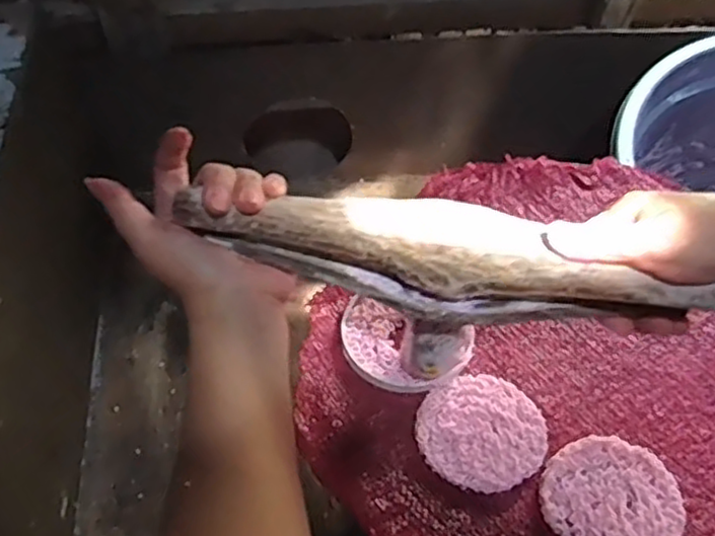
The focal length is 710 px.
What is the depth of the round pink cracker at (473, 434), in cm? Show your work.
Opposite edges: (414, 434), (547, 434)
Real span ~ 8.3 cm
Apparent span = 547 - 414 = 133 px
Depth = focal length * real span / apparent span = 710 * 8.3 / 133 = 44.3 cm
